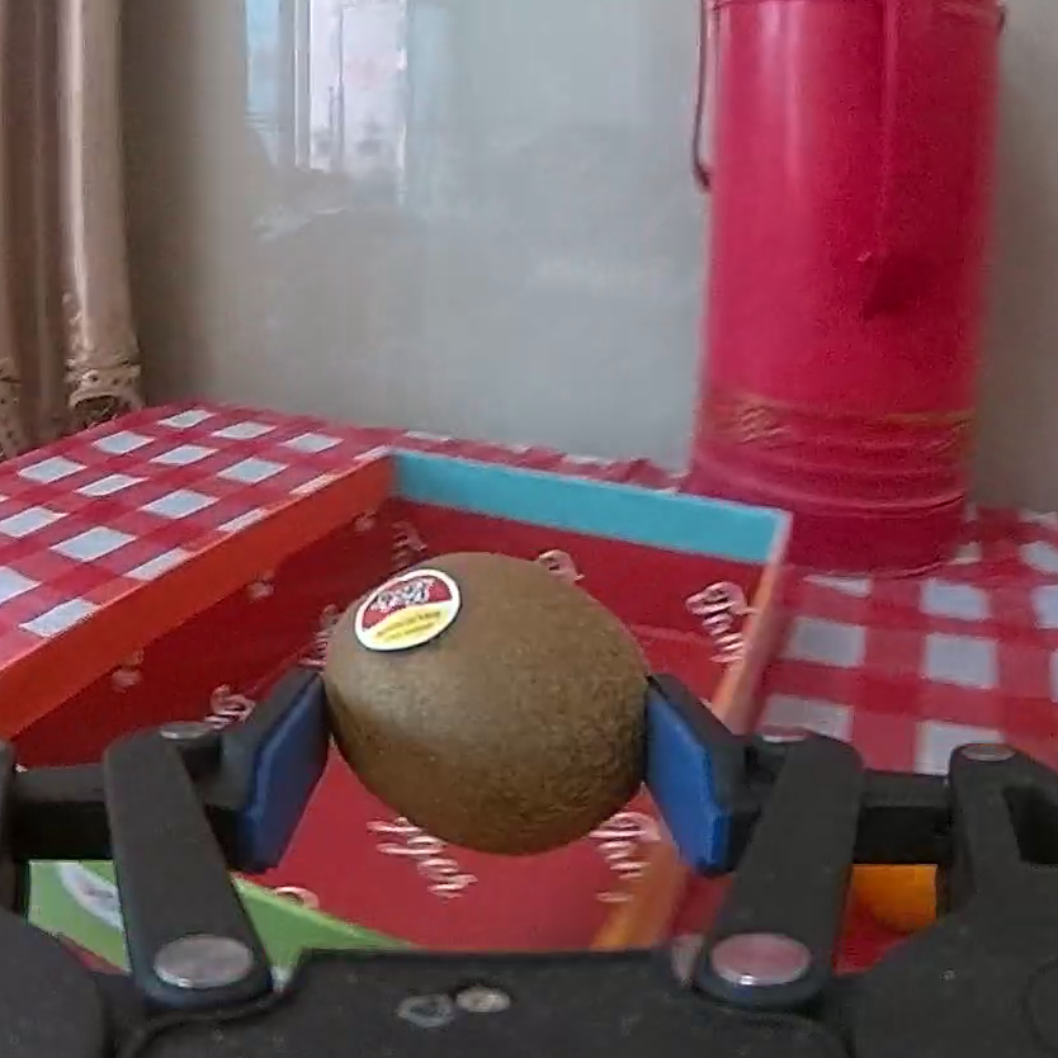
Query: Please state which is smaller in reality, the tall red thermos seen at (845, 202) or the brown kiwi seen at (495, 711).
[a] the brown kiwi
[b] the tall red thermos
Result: [a] the brown kiwi
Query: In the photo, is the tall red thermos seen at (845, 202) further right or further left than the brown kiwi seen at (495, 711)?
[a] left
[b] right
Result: [b] right
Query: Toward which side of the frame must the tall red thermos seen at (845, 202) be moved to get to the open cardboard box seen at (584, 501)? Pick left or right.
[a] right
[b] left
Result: [b] left
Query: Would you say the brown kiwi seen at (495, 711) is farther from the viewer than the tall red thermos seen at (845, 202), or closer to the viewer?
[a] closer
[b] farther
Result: [a] closer
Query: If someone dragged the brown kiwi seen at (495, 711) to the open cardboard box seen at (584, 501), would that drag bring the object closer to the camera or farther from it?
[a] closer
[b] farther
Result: [b] farther
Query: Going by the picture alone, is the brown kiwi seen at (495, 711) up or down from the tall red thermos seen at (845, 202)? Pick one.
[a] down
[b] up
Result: [a] down
